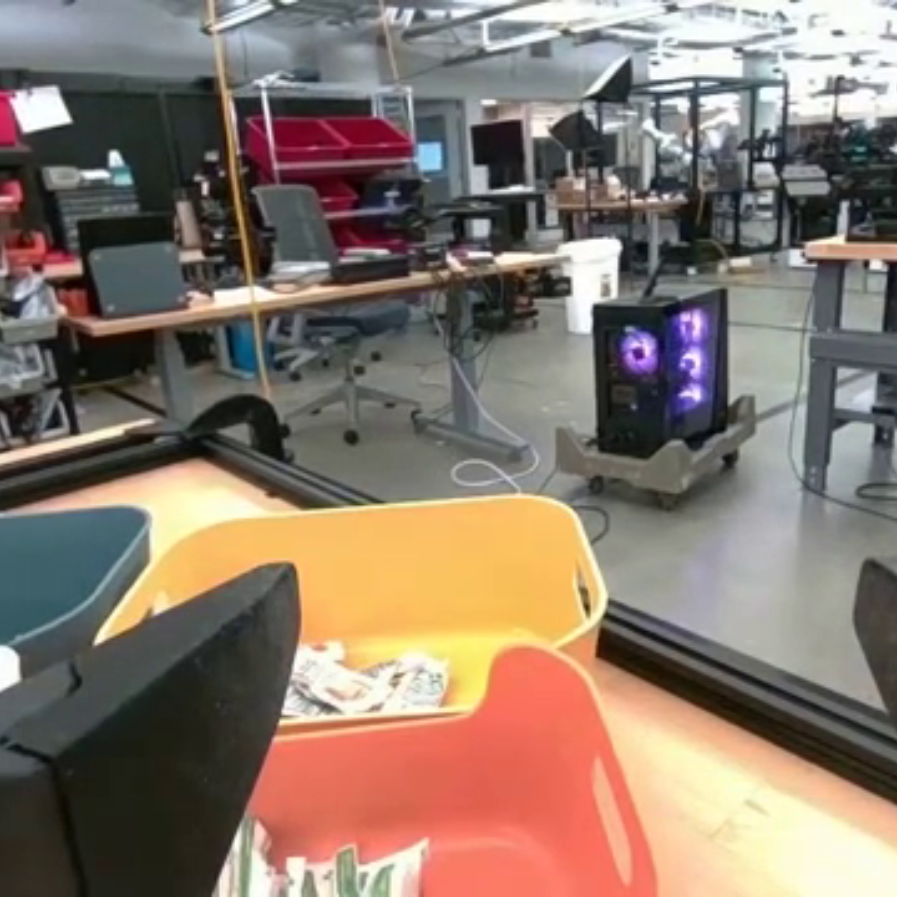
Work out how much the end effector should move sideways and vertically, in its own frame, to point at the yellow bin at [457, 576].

left by 1.2 inches; down by 6.5 inches

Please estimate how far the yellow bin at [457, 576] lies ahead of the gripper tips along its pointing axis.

11.6 inches

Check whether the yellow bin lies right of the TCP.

no

